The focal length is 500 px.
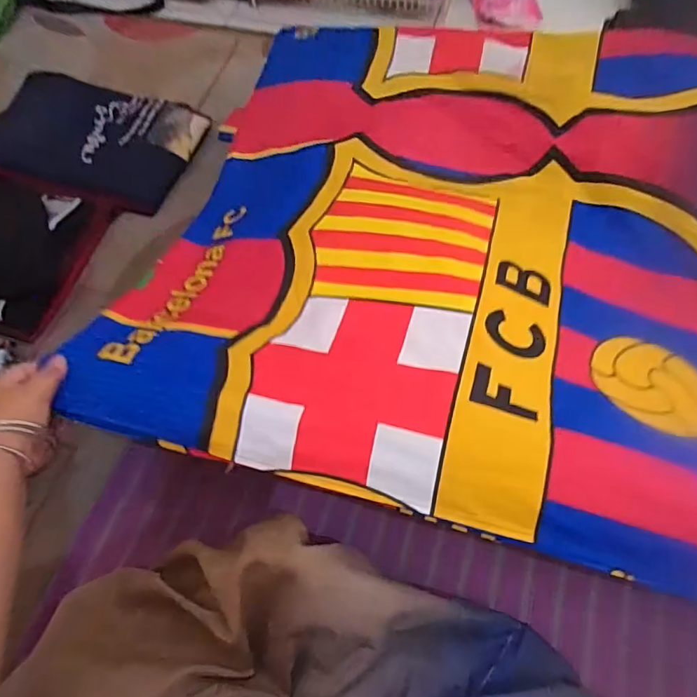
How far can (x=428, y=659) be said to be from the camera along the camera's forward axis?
1.331 feet

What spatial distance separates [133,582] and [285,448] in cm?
20.7

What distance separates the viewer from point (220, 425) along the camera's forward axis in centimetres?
45.7

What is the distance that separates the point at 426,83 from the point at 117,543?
696mm

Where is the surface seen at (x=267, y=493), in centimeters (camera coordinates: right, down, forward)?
(-9.6, 17.6, 58.3)

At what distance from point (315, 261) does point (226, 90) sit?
519 millimetres

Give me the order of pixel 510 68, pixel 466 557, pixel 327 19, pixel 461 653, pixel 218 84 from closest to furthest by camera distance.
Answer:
pixel 461 653, pixel 466 557, pixel 510 68, pixel 218 84, pixel 327 19

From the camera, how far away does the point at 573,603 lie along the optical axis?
480mm

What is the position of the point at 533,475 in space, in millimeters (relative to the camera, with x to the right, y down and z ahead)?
(159, 111, 409)

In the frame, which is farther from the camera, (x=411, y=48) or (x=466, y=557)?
(x=411, y=48)

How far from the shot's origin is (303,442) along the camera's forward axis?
0.442 metres

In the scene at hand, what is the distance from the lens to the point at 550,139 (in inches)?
24.90

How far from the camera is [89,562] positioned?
541mm

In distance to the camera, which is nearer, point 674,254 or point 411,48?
point 674,254

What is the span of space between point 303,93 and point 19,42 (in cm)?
63.4

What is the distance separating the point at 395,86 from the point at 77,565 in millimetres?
715

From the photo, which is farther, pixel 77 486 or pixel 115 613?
pixel 77 486

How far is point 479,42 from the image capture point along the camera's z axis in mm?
718

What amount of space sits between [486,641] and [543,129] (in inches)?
22.93

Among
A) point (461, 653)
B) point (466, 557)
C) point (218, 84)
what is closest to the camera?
point (461, 653)

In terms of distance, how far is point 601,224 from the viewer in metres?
0.596

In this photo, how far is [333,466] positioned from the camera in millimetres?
435

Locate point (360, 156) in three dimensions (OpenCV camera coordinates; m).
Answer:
(0.018, -0.231, 0.658)
